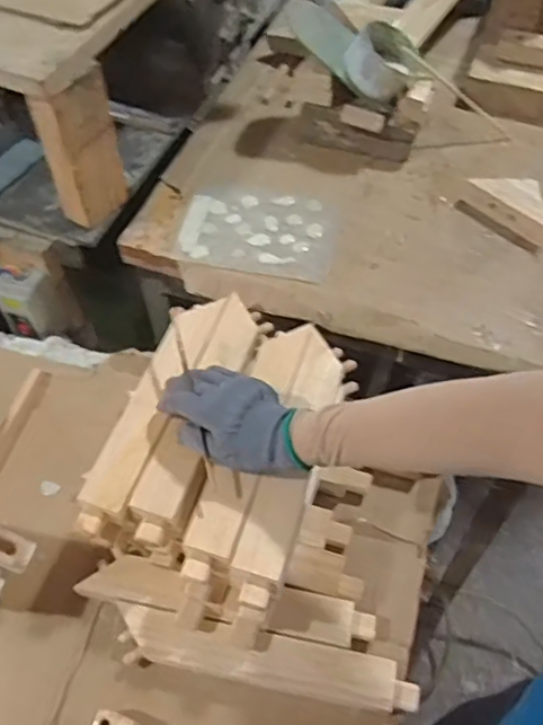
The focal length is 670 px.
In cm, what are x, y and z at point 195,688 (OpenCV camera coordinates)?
(-7.2, 31.0, 62.3)

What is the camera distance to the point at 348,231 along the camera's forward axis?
826mm

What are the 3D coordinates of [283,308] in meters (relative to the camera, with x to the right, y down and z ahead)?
(0.013, -0.062, 0.773)

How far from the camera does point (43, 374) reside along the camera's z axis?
2.732ft

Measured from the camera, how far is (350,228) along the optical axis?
832mm

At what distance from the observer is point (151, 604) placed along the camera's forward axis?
0.64 meters

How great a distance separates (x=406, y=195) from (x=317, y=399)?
34.1cm

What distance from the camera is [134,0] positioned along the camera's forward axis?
75.9 cm

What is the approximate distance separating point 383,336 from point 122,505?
0.34 meters

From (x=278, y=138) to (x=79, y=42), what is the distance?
30.8 centimetres

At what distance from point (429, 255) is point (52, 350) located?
1.587ft

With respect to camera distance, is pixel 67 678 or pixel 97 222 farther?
pixel 97 222

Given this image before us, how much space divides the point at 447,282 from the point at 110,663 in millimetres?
547

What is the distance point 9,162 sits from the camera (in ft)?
2.82

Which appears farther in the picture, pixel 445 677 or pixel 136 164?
pixel 445 677

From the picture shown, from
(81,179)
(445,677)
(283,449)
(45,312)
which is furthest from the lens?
(445,677)

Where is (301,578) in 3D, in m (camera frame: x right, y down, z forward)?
(0.030, 0.214, 0.656)

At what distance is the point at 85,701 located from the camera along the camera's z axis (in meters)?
0.61

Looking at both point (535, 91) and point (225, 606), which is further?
point (535, 91)

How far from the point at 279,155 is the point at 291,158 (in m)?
0.02

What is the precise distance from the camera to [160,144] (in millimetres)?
911

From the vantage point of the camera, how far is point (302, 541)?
26.70 inches

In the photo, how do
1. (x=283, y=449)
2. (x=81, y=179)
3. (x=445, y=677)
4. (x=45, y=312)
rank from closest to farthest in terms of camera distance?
1. (x=283, y=449)
2. (x=81, y=179)
3. (x=45, y=312)
4. (x=445, y=677)
